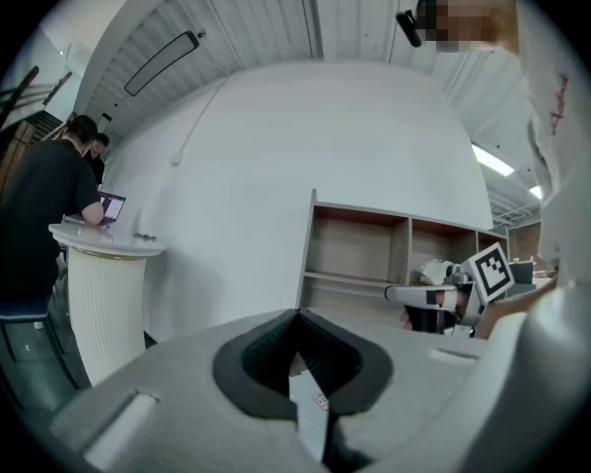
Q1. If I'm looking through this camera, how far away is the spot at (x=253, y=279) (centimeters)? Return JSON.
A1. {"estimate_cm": 58.4}

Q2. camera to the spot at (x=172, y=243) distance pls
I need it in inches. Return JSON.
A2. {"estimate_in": 27.8}

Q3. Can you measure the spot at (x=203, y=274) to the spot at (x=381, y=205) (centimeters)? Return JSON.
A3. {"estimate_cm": 86.3}

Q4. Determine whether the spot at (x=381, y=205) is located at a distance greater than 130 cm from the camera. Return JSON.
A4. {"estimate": false}

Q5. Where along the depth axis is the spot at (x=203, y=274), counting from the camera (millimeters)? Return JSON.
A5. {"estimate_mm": 635}

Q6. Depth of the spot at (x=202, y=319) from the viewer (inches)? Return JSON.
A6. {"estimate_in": 23.5}

